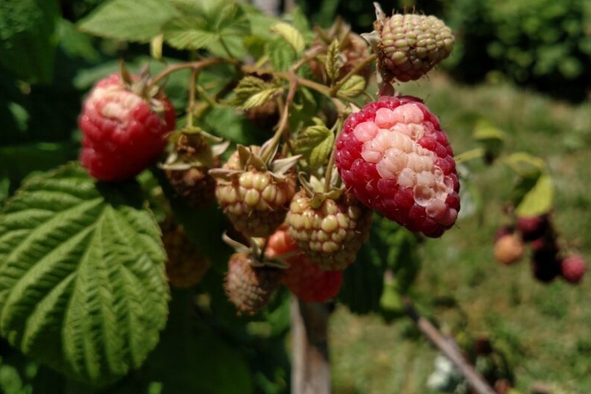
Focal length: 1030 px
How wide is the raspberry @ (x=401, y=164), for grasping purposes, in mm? It measures about 17 mm.
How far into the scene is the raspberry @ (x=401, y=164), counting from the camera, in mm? The raspberry @ (x=401, y=164) sits about 164 mm away.
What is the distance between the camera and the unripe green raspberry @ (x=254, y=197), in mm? 183 mm from the camera.
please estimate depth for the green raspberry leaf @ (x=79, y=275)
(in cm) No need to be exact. 21 cm.
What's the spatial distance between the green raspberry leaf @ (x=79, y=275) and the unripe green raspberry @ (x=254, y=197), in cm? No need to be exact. Close to 5 cm.
